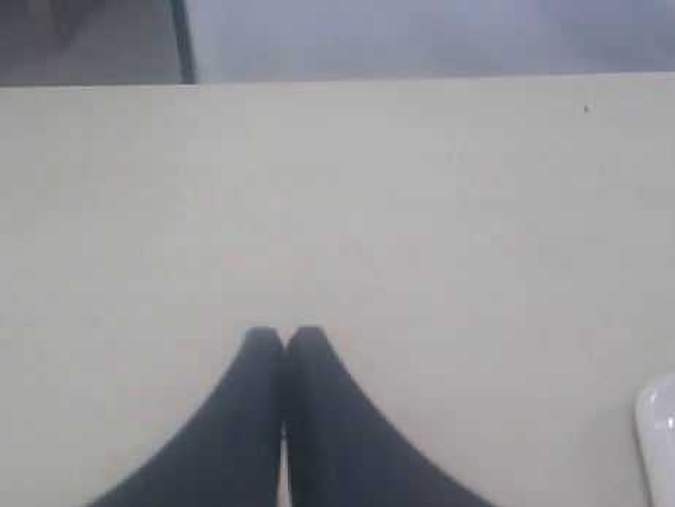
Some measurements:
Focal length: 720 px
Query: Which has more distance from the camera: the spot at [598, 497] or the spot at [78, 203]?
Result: spot at [78, 203]
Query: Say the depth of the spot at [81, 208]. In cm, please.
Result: 49.5
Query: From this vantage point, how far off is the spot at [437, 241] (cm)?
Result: 45.9
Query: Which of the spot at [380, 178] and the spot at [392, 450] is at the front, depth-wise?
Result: spot at [392, 450]
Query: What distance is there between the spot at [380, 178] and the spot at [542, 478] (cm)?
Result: 25.2
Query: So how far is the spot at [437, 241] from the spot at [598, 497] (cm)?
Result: 18.3
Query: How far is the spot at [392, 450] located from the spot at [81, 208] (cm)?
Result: 45.8
